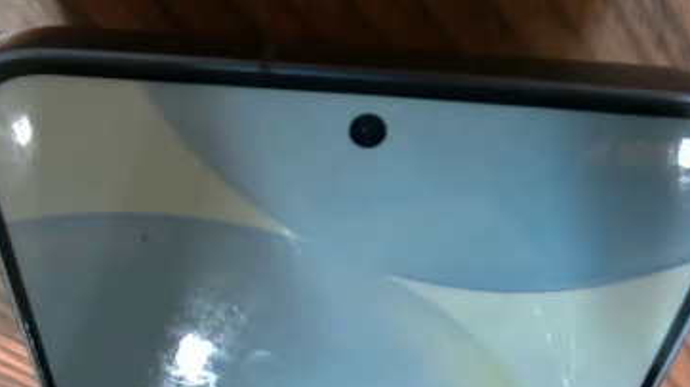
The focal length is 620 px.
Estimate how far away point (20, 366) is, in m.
0.120
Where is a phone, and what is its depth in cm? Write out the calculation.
Location: (361, 260)
Endpoints: (14, 304), (678, 348)
Span in the image = sqrt((678 - 14)^2 + (348 - 304)^2) = 665 px
Physical span: about 7.5 cm
Depth = focal length * physical span / span in the image = 620 * 7.5 / 665 = 7.0 cm
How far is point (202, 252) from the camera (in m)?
0.064
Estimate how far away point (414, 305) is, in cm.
6.7
